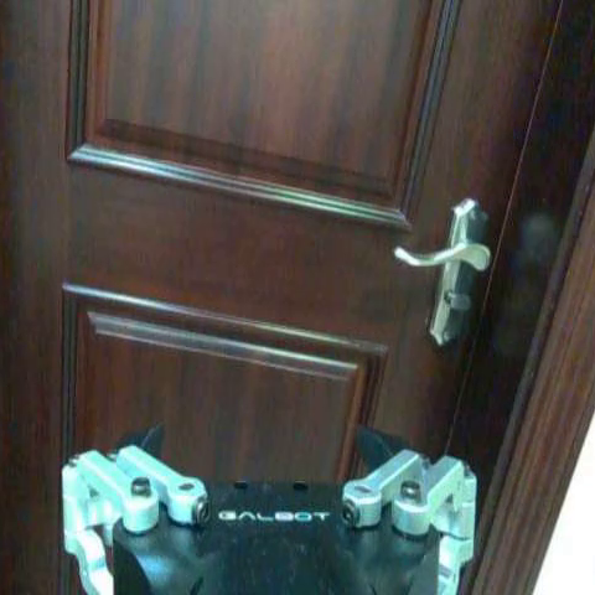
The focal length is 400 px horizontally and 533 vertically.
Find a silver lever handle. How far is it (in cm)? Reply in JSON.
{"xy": [476, 254], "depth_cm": 49.3}
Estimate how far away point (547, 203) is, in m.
0.46
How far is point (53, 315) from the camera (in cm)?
55.6
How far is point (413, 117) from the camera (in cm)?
49.5
